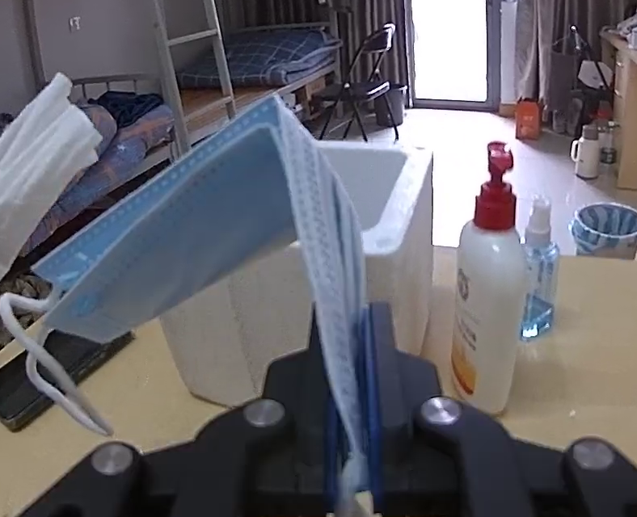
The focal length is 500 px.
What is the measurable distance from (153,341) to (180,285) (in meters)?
0.35

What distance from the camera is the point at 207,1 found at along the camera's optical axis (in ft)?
6.10

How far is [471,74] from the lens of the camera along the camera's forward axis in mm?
3497

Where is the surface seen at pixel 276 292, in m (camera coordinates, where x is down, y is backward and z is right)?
(0.021, -0.294, -0.025)

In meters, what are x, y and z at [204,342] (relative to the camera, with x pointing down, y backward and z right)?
(0.061, -0.344, -0.081)

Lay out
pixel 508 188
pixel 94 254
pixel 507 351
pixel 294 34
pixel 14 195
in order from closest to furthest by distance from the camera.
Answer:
pixel 94 254, pixel 14 195, pixel 508 188, pixel 507 351, pixel 294 34

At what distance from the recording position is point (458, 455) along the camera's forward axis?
0.225 ft

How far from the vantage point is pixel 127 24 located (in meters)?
2.75

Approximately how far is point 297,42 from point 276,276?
11.029 ft

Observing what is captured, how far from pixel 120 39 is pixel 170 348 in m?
2.98

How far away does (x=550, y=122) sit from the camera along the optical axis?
3023 mm

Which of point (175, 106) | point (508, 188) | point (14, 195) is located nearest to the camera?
point (14, 195)

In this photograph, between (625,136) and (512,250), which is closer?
(512,250)

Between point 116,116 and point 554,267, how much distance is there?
5.905ft

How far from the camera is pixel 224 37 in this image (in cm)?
352.8

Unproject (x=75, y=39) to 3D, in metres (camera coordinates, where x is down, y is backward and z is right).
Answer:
(-1.212, -2.422, -1.437)

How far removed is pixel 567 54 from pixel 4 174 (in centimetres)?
324.4

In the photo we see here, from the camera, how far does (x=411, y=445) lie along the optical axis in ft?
0.24

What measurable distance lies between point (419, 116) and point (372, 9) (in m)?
0.90

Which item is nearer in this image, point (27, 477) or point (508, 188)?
point (508, 188)

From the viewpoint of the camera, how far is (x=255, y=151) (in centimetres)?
12.0

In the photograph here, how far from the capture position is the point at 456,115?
3502mm
